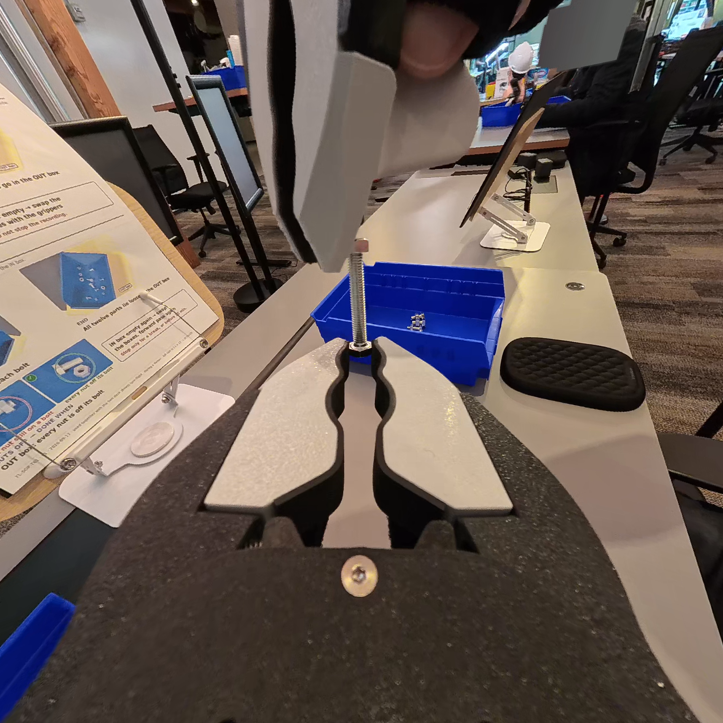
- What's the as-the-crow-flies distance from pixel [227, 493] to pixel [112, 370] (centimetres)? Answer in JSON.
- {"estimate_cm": 38.1}
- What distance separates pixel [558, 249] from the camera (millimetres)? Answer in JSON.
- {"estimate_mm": 854}
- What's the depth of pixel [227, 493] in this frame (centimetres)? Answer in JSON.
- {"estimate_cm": 6.5}
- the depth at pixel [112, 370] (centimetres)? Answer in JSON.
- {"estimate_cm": 35.0}
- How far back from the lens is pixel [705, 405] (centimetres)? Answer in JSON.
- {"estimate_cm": 117.5}
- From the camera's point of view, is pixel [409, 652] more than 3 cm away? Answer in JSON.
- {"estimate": true}
